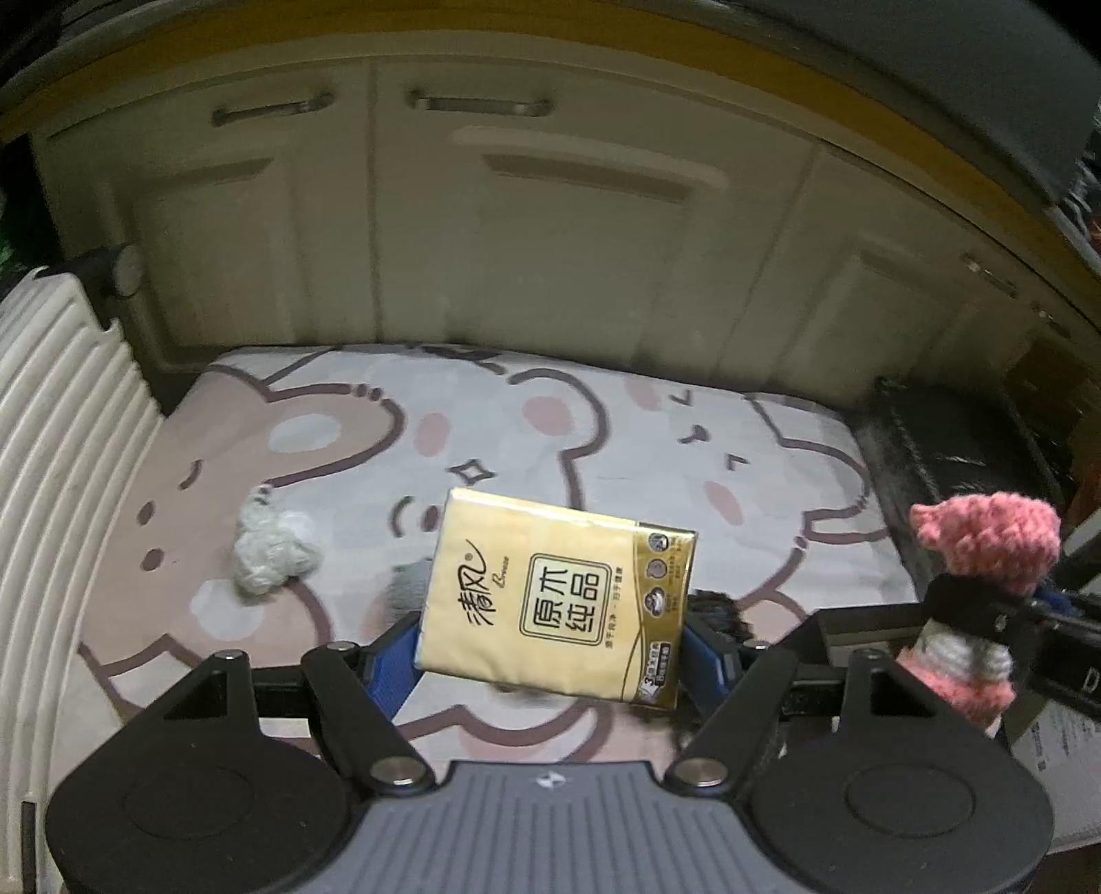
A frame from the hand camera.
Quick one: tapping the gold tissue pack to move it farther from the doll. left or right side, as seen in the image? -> right
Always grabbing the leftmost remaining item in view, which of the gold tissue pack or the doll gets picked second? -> the doll
